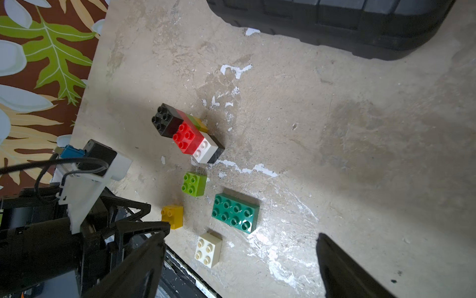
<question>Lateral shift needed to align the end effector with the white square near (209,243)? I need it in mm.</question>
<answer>Left 42 millimetres</answer>
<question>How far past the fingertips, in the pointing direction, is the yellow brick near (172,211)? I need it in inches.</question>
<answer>5.6 inches</answer>
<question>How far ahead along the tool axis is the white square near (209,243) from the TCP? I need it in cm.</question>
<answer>9.7 centimetres</answer>
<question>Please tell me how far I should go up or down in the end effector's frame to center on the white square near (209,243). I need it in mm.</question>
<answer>Down 136 millimetres</answer>
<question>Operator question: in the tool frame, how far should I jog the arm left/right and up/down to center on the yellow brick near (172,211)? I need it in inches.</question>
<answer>Left 4.3 inches / down 5.0 inches</answer>
